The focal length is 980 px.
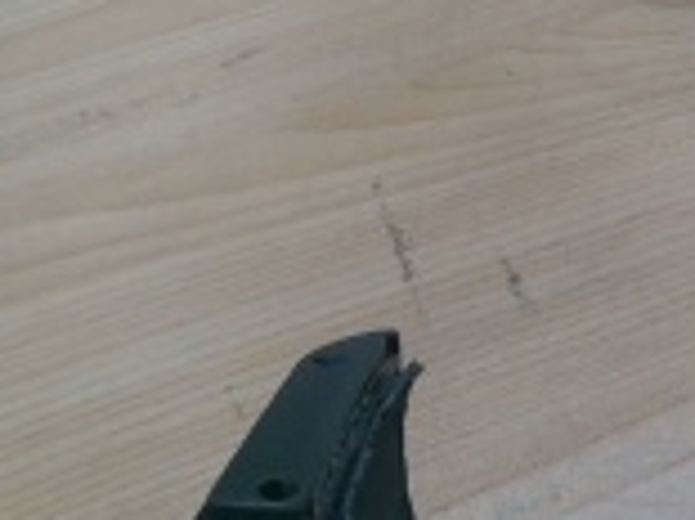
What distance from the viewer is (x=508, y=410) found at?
0.634ft

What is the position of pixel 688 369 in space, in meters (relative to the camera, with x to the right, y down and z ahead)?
(0.069, 0.022, 0.189)

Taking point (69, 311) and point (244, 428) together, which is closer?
point (244, 428)

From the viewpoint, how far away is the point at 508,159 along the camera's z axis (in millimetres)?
229

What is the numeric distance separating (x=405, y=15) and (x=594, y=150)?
0.067m

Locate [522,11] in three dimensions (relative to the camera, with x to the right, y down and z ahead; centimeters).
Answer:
(4.6, -6.5, 25.5)

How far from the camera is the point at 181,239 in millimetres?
237

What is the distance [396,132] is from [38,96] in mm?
97

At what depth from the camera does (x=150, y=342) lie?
0.730ft

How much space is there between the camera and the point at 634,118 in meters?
0.228

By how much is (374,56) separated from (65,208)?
0.276 ft

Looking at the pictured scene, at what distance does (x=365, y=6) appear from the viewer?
26.8 centimetres

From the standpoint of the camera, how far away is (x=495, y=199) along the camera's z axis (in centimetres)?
22.4

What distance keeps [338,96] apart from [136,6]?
0.070 meters

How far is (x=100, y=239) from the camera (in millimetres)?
242

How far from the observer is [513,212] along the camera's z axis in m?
0.220

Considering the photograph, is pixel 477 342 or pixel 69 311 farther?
pixel 69 311

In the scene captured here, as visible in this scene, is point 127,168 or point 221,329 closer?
point 221,329

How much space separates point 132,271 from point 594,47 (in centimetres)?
12.4

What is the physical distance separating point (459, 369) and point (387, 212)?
45 mm

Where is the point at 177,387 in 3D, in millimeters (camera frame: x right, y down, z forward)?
(-35, 27, 214)

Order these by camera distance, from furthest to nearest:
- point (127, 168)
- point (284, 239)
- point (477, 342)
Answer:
point (127, 168)
point (284, 239)
point (477, 342)

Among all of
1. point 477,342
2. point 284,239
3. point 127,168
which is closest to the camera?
point 477,342
